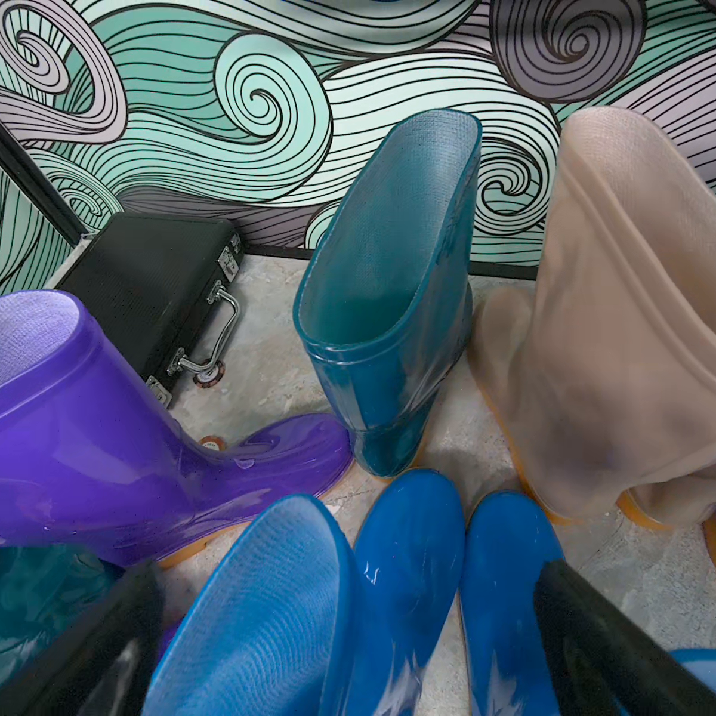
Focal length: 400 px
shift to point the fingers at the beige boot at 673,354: 0.13 meters to the right, then 0.02 meters up
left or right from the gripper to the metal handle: left
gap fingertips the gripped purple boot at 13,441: 0.19 meters
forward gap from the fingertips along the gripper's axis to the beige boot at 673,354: 0.08 meters
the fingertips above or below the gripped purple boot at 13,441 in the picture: below
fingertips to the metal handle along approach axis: 0.37 meters
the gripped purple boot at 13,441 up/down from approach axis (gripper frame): 0.03 meters down
